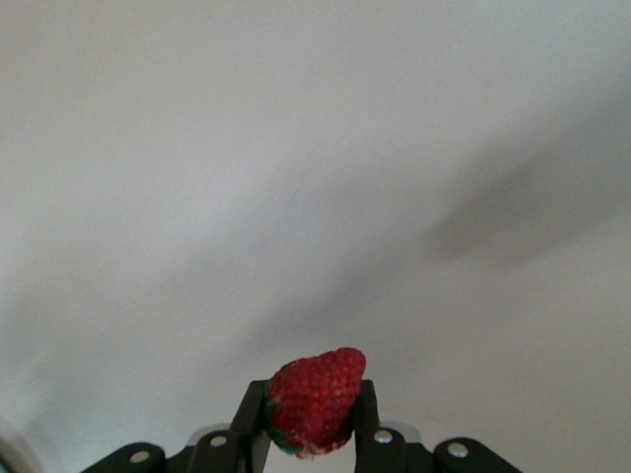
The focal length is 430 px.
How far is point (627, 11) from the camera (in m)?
0.17
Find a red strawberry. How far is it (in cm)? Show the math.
Pixel: (311, 394)
Edges: (315, 357), (315, 454)
Size in the image = 454 − 357 = 97 px
Real size ≈ 3.1 cm
Depth = focal length × real size ÷ size in the image = 430 × 3.1 ÷ 97 = 13.7 cm
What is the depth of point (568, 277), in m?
0.21
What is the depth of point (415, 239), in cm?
23.4
